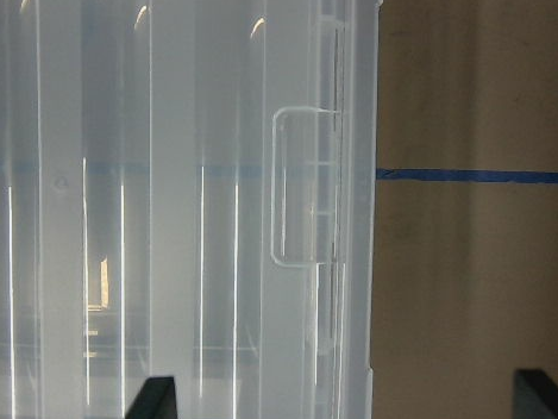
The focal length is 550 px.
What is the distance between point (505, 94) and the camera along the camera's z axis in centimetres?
45.8

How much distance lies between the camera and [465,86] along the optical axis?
0.459 metres

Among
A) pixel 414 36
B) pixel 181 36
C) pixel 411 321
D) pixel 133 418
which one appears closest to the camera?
pixel 133 418

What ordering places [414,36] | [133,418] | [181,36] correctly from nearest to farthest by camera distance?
[133,418], [181,36], [414,36]

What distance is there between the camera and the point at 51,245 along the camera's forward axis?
386 millimetres

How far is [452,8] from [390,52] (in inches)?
2.51

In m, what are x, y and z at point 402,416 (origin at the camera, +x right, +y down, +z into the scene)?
(0.111, 0.184, 0.495)

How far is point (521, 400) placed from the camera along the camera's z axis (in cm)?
14.0

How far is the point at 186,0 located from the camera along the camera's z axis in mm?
362

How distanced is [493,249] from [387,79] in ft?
0.572

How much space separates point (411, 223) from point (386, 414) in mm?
173

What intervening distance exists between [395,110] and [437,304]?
174 millimetres

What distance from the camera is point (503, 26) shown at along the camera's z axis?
451mm

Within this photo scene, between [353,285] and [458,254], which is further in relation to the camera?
[458,254]

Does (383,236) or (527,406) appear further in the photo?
(383,236)

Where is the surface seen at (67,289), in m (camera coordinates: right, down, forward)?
(-0.145, 0.055, 0.388)

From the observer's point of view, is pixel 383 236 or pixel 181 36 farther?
pixel 383 236

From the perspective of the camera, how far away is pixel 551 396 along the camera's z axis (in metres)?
0.128

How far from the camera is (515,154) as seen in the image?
464mm

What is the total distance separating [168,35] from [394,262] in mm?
264

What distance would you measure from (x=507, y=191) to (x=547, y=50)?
0.124m

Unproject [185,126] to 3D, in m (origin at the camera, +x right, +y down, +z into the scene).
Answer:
(-0.063, -0.055, 0.369)

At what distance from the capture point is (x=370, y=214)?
309mm
